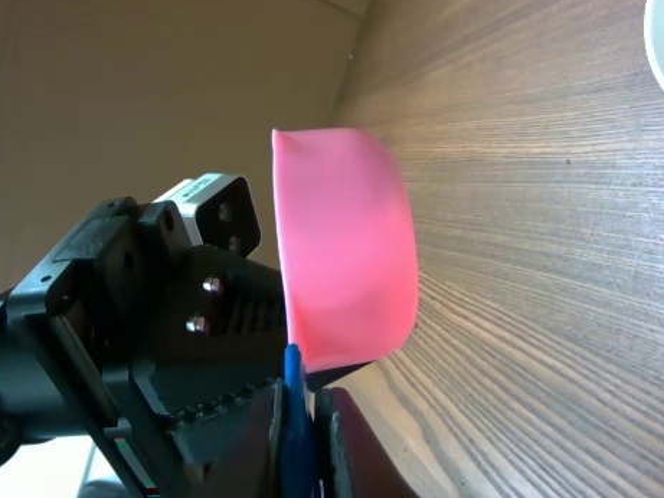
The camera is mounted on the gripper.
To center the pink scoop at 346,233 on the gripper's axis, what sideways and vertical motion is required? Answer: Move 0.010 metres right and 0.026 metres up.
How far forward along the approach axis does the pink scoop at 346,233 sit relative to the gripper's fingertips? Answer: Looks like 0.030 metres.
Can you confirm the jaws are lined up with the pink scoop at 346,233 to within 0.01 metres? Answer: No.
